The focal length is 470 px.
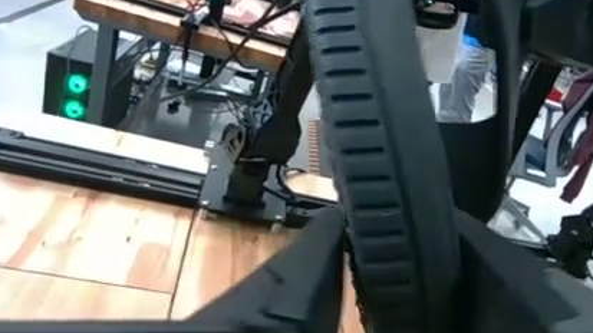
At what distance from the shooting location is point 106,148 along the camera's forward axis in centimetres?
79.2

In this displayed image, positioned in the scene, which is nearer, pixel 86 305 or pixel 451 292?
pixel 451 292

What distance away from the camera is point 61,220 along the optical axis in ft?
2.07

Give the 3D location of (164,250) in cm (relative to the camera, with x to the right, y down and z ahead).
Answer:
(-16.6, 10.7, 62.8)

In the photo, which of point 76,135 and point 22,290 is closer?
point 22,290

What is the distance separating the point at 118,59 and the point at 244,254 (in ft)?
5.17

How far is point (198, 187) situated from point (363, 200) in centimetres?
68.7

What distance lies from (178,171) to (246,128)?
166mm

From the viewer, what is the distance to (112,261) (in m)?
0.59

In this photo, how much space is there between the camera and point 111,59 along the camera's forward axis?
1834 mm

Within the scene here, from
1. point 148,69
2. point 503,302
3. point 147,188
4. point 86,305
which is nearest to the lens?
point 503,302

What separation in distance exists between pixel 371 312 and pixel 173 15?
1.88 metres

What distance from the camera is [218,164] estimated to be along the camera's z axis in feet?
2.62

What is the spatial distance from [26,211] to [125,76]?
169.5cm

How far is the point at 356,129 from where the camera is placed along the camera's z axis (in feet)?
0.26

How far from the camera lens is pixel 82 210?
65.9 centimetres

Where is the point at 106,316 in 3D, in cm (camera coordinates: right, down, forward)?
(-17.1, 13.7, 45.5)

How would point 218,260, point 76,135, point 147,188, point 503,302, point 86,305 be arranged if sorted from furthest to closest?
point 76,135 > point 147,188 > point 218,260 > point 86,305 > point 503,302

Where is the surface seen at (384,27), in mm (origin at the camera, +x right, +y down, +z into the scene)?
(15, -24, 79)

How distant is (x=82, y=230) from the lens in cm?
62.5

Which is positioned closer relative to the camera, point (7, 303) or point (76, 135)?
point (7, 303)

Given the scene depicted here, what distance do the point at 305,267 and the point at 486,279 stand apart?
29mm

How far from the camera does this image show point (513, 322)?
0.210ft
